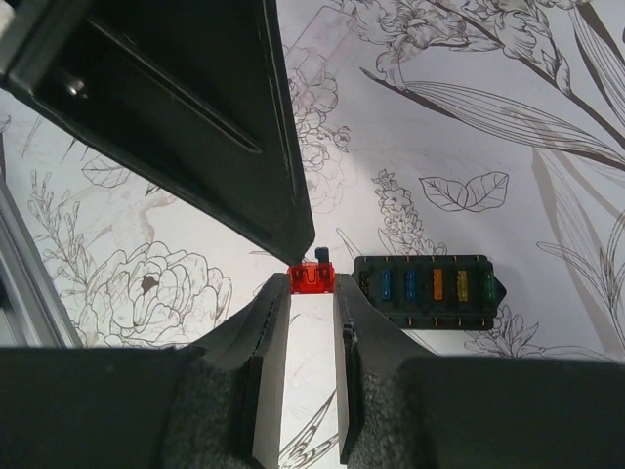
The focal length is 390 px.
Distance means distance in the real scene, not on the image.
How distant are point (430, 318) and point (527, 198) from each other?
0.390 ft

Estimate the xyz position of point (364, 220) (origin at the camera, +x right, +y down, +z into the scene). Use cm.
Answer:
(3.8, -1.3, 30.1)

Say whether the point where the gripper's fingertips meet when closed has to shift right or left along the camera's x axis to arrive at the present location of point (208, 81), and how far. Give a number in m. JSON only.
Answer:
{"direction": "left", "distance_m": 0.023}

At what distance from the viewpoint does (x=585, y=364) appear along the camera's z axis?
1.34 inches

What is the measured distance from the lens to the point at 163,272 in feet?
1.04

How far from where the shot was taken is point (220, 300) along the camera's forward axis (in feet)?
0.99

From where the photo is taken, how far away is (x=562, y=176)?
0.28 metres

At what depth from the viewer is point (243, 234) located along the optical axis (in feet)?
0.38

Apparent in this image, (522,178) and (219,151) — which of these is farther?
(522,178)

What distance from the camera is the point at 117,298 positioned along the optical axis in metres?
0.32

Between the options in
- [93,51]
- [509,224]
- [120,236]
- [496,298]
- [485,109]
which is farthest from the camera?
[120,236]

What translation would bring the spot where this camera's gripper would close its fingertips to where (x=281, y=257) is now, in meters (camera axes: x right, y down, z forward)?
(-0.005, -0.011, -0.026)

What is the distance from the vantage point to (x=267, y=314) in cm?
10.0

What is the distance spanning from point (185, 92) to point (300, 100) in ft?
0.84

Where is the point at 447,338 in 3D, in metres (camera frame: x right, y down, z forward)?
(0.092, 0.071, 0.267)

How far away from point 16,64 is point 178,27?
0.04 meters

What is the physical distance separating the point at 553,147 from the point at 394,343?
11.10 inches

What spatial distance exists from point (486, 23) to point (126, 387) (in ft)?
1.29

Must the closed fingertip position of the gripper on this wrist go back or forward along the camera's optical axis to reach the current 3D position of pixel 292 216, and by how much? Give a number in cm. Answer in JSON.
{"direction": "back", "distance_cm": 2.9}

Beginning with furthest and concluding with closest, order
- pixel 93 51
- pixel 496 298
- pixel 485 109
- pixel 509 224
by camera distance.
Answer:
pixel 485 109 > pixel 509 224 > pixel 496 298 > pixel 93 51

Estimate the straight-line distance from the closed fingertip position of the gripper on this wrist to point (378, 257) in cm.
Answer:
13.4

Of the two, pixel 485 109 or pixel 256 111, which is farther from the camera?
pixel 485 109

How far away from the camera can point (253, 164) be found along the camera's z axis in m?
0.11

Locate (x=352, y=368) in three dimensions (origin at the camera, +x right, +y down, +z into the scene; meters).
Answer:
(0.007, 0.024, 0.070)

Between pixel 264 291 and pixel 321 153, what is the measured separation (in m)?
0.22

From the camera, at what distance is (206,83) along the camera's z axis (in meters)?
0.10
